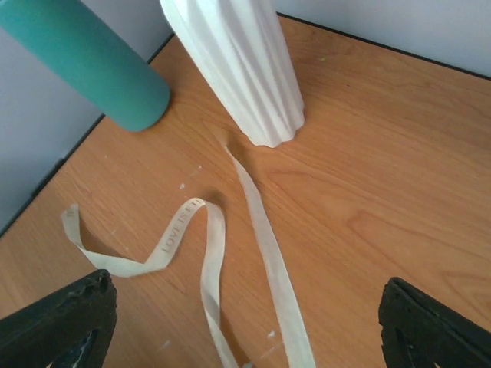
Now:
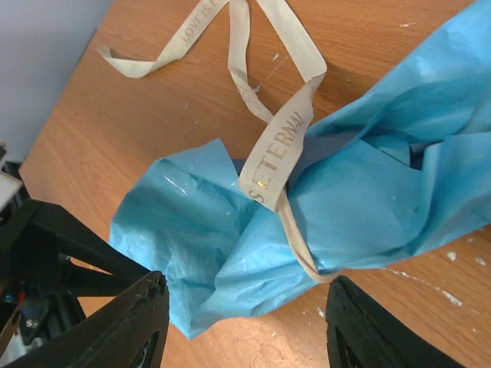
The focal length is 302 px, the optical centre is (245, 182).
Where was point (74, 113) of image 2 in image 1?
[22, 271]
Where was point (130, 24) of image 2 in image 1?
[104, 185]
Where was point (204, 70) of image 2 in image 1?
[189, 305]
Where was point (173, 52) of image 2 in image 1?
[155, 262]
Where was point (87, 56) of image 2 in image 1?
[46, 197]
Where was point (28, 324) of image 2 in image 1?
out of view
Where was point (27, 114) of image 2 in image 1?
out of view
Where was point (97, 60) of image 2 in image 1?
[58, 211]
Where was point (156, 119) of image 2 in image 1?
[128, 341]
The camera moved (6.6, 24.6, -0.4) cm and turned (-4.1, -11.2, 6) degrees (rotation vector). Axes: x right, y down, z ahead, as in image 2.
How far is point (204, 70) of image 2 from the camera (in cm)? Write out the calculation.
Same point in image 1: (189, 305)
Lens distortion: small
With the camera's turn undone = (189, 305) rotated by (4.1, 11.2, -6) degrees = (261, 281)
Shift in y = 281 - 70 = 211 px
Pixels from centre = 281 - 182 = 99 px
Depth = (focal length * move down - pixels from centre * move ahead) / shift = (302 * 24.6 - 99 * (-0.4)) / 211 = (7429.2 - (-39.6)) / 211 = 7468.8 / 211 = 35.4 cm
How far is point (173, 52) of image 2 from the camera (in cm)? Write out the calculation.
Same point in image 1: (155, 262)
Lens distortion: small
With the camera's turn undone = (155, 262) rotated by (4.1, 11.2, -6) degrees = (225, 242)
Shift in y = 242 - 52 = 190 px
Pixels from centre = 242 - 182 = 60 px
Depth = (focal length * move down - pixels from centre * move ahead) / shift = (302 * 24.6 - 60 * (-0.4)) / 190 = (7429.2 - (-24)) / 190 = 7453.2 / 190 = 39.2 cm
